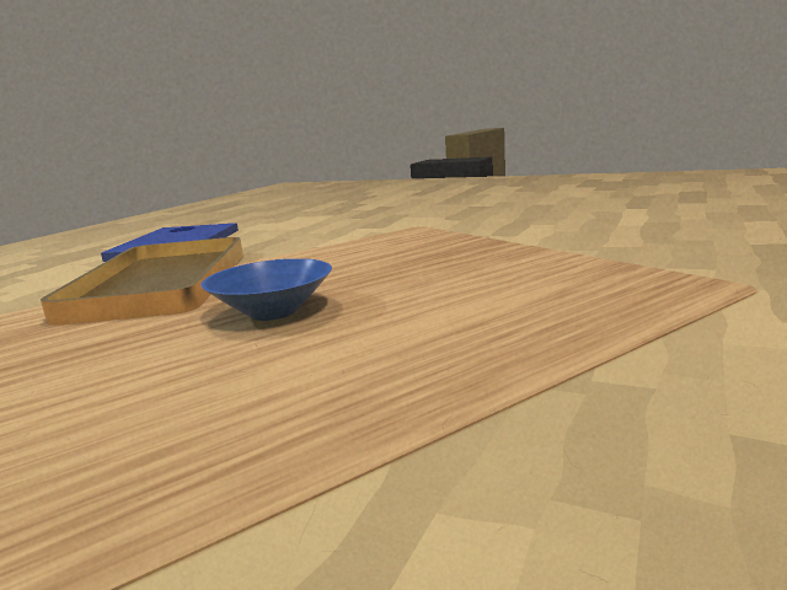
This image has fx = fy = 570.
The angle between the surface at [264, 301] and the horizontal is 45°.
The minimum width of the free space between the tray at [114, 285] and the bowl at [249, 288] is 0.028 meters.
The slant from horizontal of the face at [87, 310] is 90°.
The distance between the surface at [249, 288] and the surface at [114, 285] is 0.175 meters.
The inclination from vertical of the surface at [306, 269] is 45°.
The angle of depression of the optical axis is 17°.
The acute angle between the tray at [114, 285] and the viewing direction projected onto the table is 2°.
